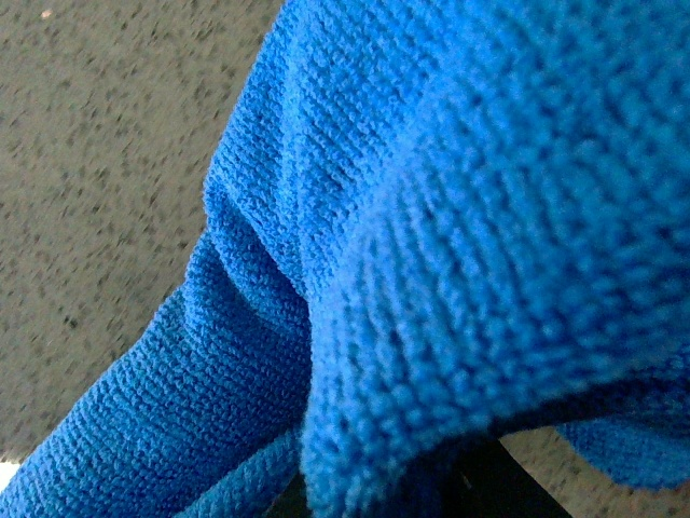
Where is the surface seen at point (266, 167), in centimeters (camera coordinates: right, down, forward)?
(-1.5, -1.9, 8.2)

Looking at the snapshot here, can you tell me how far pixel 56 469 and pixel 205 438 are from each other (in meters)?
0.03

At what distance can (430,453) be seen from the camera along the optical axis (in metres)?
0.06

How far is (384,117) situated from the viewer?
0.07m

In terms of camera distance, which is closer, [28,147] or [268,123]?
[268,123]

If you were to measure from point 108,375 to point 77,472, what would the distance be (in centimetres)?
2.0

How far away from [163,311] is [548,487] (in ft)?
0.36

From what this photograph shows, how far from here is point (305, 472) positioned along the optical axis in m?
0.06

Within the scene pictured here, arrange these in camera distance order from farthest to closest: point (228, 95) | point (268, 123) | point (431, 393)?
point (228, 95) > point (268, 123) > point (431, 393)

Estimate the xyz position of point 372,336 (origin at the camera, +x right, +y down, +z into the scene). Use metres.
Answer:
(0.004, 0.010, 0.058)

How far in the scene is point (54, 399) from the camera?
0.429 ft

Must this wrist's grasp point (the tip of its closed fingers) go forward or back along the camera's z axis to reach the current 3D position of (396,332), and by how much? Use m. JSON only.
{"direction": "back", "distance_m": 0.044}

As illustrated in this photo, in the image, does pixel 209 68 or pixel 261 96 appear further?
pixel 209 68

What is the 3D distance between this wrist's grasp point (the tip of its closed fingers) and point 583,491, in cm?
6.9

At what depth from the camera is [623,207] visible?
4.7cm

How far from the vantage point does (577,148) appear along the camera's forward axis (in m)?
0.05

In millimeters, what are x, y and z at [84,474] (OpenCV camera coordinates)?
(-54, 43, 88)

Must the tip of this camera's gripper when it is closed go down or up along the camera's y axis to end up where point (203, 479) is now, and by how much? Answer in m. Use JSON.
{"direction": "down", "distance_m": 0.023}

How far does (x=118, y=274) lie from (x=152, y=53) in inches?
2.74

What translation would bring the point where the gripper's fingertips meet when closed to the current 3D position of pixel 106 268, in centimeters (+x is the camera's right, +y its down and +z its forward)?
(-8.1, -2.1, 3.1)

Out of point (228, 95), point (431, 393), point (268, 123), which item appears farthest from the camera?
point (228, 95)

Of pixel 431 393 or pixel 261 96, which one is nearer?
pixel 431 393

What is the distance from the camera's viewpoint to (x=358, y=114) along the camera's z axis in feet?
0.22

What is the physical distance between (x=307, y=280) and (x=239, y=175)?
2.8cm

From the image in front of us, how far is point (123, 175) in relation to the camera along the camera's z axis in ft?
0.43

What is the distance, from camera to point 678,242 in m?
0.04

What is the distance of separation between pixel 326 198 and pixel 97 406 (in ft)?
0.23
